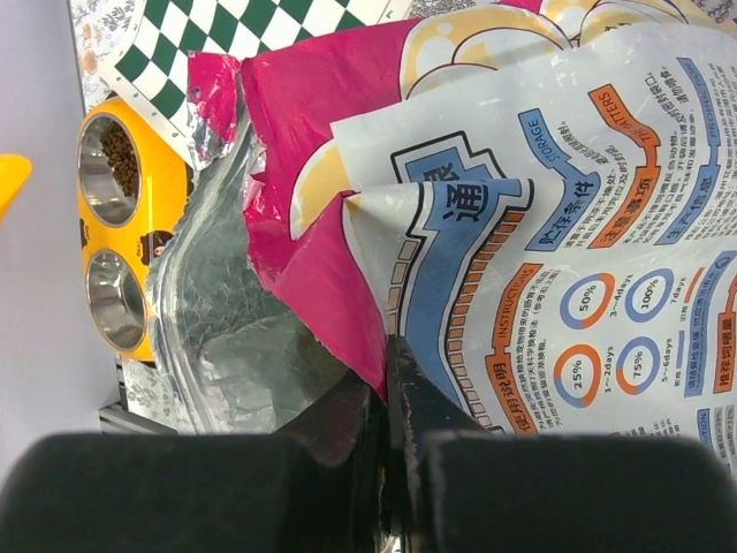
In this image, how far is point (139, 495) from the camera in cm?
3.2

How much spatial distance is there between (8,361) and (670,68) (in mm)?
867

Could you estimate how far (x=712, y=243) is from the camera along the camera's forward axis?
20.7 cm

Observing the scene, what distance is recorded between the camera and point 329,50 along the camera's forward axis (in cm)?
16.3

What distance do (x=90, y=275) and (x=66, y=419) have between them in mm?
279

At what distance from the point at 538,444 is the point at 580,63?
180 mm

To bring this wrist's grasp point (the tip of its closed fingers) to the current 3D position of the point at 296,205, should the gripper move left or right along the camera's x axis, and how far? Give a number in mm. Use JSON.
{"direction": "left", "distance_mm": 26}

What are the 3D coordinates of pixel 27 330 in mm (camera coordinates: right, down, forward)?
(-505, 80, 753)

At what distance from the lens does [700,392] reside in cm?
21.7

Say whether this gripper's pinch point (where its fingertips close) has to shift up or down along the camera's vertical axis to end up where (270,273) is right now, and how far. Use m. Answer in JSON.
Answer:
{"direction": "up", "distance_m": 0.021}

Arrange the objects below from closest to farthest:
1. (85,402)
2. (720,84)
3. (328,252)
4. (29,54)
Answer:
(328,252)
(720,84)
(29,54)
(85,402)

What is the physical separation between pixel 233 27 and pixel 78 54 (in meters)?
0.306

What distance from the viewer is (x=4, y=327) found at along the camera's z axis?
728mm

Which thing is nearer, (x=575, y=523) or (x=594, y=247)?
(x=575, y=523)

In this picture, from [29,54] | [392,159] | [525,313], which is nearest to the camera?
[392,159]

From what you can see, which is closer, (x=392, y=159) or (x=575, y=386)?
(x=392, y=159)

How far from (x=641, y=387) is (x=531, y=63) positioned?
0.137 meters

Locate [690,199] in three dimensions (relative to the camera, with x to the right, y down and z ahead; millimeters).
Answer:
(130, -31, 195)

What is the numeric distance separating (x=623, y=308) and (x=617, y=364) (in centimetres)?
2.3

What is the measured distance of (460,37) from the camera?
0.558 feet

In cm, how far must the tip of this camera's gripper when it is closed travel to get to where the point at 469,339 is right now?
3.4

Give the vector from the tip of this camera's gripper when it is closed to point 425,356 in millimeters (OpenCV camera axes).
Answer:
(13, 6, 10)

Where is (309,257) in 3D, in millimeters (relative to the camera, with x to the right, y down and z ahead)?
(-14, -5, 123)

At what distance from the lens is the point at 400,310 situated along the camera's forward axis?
5.87 inches

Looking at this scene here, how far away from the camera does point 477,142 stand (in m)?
0.160

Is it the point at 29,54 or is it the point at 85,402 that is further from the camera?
the point at 85,402

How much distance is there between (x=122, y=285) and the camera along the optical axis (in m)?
0.686
